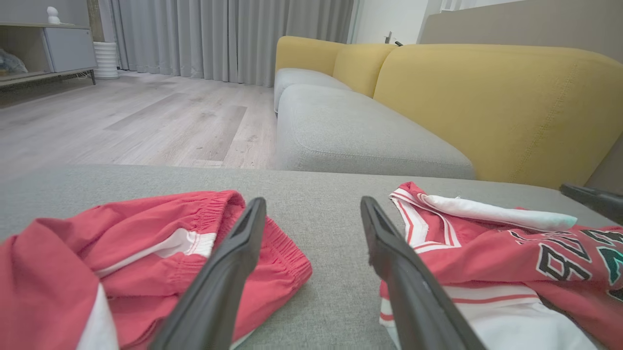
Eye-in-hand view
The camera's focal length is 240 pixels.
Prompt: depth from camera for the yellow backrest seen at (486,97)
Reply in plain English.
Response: Roughly 72.0 cm from the viewpoint.

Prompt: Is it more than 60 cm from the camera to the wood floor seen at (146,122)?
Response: Yes

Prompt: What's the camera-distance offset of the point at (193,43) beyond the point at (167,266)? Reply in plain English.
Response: It's 280.1 cm deeper.

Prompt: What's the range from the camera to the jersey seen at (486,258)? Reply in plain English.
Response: I'd say 18.3 cm.

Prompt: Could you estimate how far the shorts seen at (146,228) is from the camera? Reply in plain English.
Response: Around 16.6 cm.

